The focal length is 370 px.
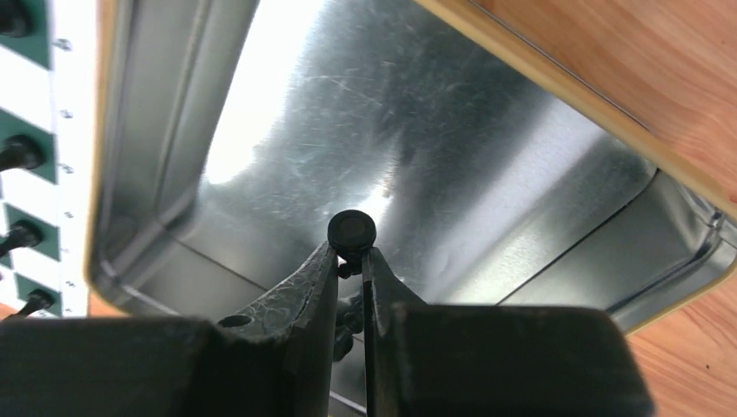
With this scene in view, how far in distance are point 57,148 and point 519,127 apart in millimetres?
234

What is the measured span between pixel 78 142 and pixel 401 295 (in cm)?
20.0

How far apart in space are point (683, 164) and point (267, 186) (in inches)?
6.28

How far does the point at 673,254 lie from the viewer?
0.118 meters

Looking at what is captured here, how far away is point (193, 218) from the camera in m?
0.205

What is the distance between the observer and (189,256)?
0.214 meters

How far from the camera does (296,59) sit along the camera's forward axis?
14.9cm

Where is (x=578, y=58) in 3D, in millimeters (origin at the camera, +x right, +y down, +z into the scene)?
(75, -52, 130)

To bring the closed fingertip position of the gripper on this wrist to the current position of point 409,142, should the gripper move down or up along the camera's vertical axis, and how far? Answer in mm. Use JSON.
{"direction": "up", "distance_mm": 45}

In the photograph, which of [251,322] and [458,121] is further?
[458,121]

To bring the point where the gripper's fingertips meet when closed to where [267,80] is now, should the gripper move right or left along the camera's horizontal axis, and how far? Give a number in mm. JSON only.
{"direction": "left", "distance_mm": 35}

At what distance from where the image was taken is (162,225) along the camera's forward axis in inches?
8.13

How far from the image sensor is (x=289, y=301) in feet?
0.286

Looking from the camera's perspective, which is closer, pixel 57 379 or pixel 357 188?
pixel 57 379

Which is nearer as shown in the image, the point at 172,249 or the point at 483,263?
the point at 483,263

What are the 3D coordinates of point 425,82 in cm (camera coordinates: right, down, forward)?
(2.3, -4.8, 14.4)

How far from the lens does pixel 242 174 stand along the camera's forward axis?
0.604 feet

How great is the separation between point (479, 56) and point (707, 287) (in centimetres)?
10.0

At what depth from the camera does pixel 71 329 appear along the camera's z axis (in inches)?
1.31

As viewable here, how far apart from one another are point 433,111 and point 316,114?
0.162 ft

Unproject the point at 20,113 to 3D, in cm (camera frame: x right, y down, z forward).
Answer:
(-17.9, -4.8, 19.2)

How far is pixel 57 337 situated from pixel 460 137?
0.143 meters

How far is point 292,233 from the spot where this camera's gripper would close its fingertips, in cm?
6.0

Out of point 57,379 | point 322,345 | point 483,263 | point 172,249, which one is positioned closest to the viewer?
point 57,379

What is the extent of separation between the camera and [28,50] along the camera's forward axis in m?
0.171

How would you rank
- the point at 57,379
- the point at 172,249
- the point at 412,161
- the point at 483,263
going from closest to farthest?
the point at 57,379
the point at 412,161
the point at 483,263
the point at 172,249

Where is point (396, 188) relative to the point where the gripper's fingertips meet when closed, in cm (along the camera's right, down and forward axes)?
(2.1, -2.6, 2.3)
